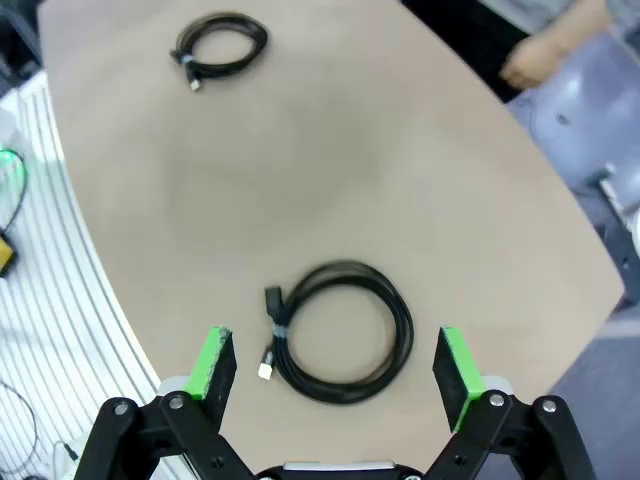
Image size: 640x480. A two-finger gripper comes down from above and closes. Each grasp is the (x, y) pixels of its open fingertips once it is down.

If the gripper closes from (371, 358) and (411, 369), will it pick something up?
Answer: Yes

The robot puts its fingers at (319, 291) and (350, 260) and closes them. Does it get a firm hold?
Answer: No

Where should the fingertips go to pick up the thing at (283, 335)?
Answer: [[333, 254], [336, 297]]

